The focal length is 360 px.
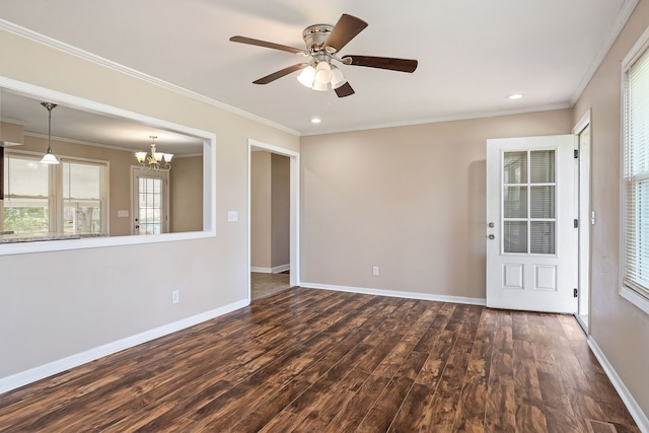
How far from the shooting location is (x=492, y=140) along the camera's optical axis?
441 centimetres

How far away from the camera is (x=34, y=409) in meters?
2.22

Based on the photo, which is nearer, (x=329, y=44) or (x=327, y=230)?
(x=329, y=44)

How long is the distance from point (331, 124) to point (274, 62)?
229 cm

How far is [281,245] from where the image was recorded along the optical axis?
7309 millimetres

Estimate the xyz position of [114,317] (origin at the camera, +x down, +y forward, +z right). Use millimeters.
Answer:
(879, 3129, -1825)

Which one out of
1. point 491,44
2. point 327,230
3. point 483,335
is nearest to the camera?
point 491,44

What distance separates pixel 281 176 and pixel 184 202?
8.09 ft

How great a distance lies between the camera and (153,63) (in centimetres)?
306

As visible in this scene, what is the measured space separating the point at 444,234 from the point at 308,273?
2.19 meters

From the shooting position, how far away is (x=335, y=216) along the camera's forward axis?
5570 millimetres

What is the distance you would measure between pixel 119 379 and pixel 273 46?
256 centimetres

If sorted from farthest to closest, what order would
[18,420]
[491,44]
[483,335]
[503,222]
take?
[503,222] > [483,335] > [491,44] > [18,420]

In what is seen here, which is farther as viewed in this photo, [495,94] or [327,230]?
[327,230]

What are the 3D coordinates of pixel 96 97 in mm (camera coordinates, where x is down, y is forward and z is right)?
(-978, 2975, -1877)

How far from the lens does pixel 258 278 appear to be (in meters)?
6.49

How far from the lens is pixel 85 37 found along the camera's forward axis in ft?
8.53

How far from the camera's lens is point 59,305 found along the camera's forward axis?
275cm

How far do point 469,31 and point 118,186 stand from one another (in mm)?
6767

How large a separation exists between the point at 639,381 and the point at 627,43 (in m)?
2.08

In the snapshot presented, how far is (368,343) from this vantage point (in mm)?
3314

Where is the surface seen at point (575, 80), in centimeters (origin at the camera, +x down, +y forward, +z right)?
(-131, 347, 241)

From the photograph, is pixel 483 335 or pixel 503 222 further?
pixel 503 222
